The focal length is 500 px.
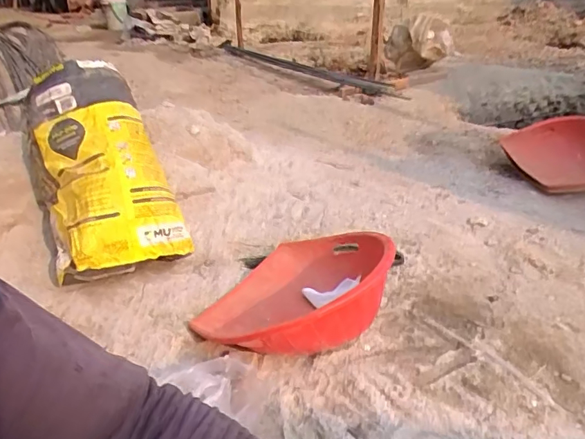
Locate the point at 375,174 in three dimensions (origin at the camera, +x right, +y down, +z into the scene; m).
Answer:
(0.354, -0.193, 2.145)

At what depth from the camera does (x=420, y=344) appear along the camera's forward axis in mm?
1077

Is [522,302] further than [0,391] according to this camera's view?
Yes

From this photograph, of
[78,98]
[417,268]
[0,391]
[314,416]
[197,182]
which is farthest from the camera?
[197,182]

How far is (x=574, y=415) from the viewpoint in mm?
922

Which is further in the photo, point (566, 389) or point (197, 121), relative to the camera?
point (197, 121)

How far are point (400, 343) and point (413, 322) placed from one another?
8.3 centimetres

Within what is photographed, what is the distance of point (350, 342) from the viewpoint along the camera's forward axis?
43.07 inches

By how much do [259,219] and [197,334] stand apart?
611mm

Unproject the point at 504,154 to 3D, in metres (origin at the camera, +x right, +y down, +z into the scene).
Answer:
(0.895, -0.276, 2.126)

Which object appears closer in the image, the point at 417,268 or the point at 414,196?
the point at 417,268

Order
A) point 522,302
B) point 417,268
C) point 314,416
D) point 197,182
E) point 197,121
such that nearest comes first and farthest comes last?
point 314,416 → point 522,302 → point 417,268 → point 197,182 → point 197,121

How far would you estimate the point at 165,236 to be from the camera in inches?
54.48

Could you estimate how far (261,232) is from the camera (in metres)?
1.63

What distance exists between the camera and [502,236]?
1.53 m

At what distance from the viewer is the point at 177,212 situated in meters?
1.45

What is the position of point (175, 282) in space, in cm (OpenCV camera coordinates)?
(-32.5, 17.6, 139.7)

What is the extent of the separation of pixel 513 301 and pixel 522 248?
312 mm

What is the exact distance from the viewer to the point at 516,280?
1.28 m

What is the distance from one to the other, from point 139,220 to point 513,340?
963 mm

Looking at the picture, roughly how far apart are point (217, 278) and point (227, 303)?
0.15m

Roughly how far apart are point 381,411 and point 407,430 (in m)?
0.06

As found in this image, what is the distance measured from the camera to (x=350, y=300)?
3.054 ft
